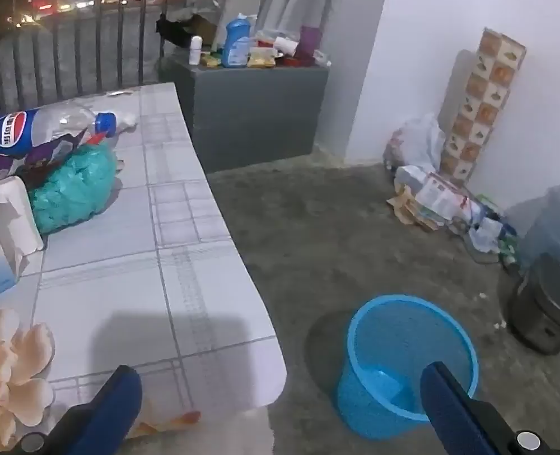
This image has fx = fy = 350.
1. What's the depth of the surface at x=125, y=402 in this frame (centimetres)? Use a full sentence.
The z-distance from the camera to the surface at x=125, y=402 is 8.6 centimeters.
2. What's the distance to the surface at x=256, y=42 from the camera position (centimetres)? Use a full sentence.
In this image, the depth of the surface at x=256, y=42 is roughly 122.3 centimeters.
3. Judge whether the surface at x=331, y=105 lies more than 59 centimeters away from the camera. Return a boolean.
true
